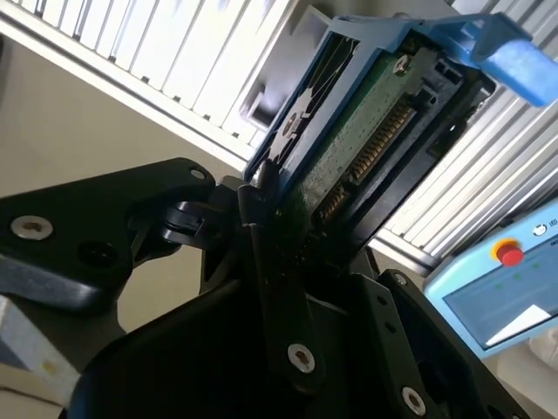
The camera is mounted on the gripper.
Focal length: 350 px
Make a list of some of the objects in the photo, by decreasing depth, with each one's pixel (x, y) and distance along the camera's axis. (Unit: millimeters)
1. metal slatted rack: [505, 165]; 441 mm
2. metal slatted rack: [199, 60]; 388 mm

